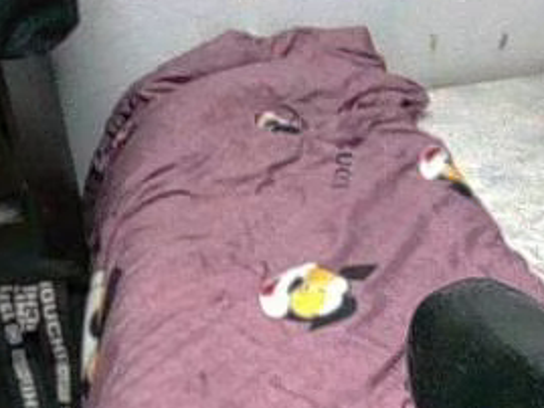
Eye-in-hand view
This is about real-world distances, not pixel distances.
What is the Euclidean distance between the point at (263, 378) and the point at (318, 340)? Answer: approximately 7.1 cm
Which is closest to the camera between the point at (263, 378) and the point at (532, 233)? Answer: the point at (263, 378)
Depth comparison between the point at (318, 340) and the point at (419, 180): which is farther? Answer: the point at (419, 180)
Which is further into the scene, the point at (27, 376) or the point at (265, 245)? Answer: the point at (27, 376)
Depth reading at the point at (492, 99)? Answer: approximately 143.9 cm
